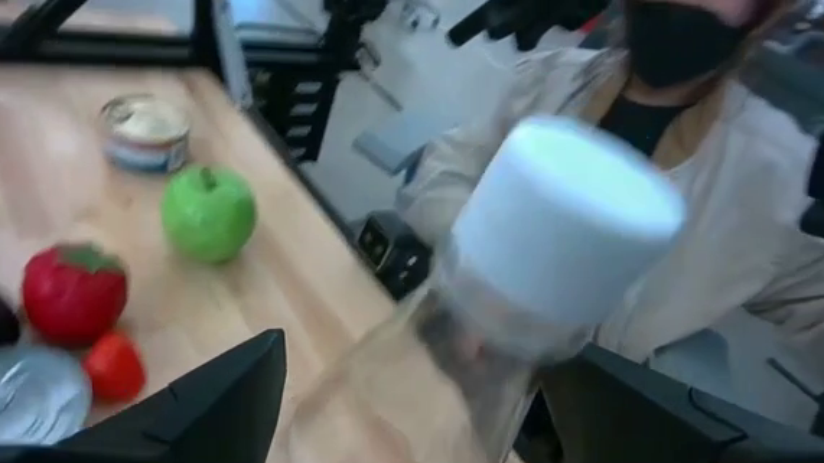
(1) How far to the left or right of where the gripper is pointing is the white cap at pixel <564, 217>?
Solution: Right by 1.8 cm.
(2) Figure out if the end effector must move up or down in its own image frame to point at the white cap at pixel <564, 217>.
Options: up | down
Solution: up
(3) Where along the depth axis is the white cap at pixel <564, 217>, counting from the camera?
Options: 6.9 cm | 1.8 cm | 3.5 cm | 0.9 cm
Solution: 6.9 cm
